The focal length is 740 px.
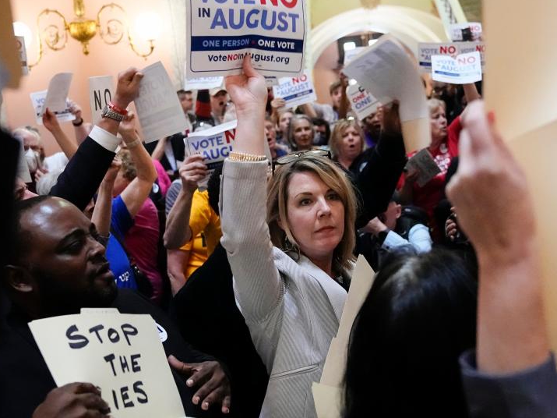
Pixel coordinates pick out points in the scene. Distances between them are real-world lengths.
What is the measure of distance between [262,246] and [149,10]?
27.2 feet

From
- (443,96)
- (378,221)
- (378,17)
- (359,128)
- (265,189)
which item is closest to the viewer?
(265,189)

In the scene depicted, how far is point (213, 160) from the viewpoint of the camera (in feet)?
12.7

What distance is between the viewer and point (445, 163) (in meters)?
5.03

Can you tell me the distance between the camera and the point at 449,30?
269 inches

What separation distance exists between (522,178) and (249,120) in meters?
1.36

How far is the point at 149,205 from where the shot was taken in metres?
4.09

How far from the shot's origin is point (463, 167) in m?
0.68

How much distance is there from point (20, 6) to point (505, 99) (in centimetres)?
743

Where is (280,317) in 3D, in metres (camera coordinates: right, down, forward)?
(0.01, 0.29, 1.99)

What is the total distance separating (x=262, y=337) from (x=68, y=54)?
802 cm

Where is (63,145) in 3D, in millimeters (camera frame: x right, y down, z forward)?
(-1214, -364, 4335)

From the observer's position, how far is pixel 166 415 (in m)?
1.72

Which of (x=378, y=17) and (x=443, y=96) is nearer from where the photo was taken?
(x=443, y=96)

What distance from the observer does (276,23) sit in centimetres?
249

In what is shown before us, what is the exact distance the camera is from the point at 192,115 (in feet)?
24.9

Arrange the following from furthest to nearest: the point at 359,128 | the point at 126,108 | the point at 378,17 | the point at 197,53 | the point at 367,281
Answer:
the point at 378,17 > the point at 359,128 > the point at 126,108 > the point at 197,53 > the point at 367,281

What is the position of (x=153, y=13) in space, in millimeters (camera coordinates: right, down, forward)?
(-1577, -2486, 9534)

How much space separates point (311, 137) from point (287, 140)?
1.63ft

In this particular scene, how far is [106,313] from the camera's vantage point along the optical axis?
5.48 ft

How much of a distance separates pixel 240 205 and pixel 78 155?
1032 millimetres

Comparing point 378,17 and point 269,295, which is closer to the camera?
point 269,295

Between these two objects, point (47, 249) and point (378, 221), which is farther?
point (378, 221)
